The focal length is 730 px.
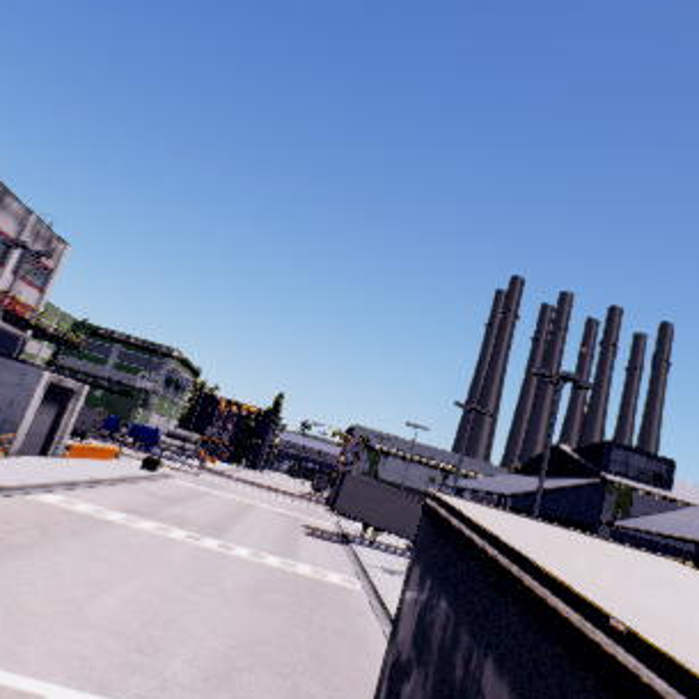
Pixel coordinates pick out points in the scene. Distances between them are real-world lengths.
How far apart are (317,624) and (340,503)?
97.4ft

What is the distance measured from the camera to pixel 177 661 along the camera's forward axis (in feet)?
52.6

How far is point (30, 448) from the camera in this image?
4747 cm

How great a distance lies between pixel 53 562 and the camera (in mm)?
21800

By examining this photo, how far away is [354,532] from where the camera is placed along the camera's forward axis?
2395 inches

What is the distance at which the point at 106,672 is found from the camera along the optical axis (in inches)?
561

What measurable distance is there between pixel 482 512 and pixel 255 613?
56.8 ft

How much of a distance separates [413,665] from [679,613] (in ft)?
9.33

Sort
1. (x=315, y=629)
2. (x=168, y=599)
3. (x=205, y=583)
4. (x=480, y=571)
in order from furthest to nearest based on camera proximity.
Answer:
(x=205, y=583) → (x=315, y=629) → (x=168, y=599) → (x=480, y=571)

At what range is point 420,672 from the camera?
566cm

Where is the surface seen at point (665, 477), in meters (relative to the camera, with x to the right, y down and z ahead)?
(21.34, 8.24, 49.04)

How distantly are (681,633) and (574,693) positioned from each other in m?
0.47

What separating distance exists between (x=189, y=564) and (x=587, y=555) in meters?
23.8

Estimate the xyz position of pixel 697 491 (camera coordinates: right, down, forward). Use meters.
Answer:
(25.60, 9.99, 53.42)

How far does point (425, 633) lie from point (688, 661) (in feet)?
12.4

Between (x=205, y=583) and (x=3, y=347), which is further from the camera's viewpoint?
(x=3, y=347)

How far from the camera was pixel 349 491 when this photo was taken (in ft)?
174

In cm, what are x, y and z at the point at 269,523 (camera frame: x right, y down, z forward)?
(-485, 1085, 5131)

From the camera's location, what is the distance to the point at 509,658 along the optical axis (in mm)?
3787

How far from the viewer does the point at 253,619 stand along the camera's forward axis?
21538 mm

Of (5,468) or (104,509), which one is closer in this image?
(104,509)

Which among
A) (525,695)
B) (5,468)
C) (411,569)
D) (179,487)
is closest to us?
(525,695)

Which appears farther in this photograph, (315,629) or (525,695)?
(315,629)
